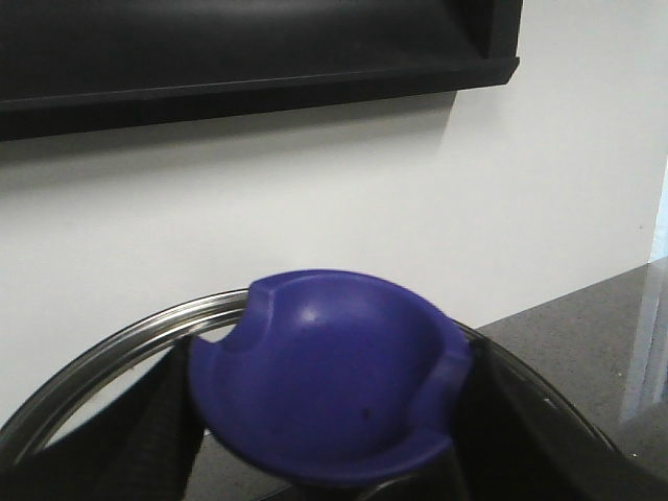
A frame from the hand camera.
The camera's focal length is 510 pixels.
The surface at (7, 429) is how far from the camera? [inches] It's about 5.9 in away.
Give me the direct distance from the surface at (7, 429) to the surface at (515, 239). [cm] Approximately 57.0 cm.
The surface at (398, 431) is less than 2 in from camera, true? no
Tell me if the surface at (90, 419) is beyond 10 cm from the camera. no
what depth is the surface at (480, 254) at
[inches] Roughly 23.7 in from the viewpoint.
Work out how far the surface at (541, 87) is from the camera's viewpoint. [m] Estimated at 0.566 m.
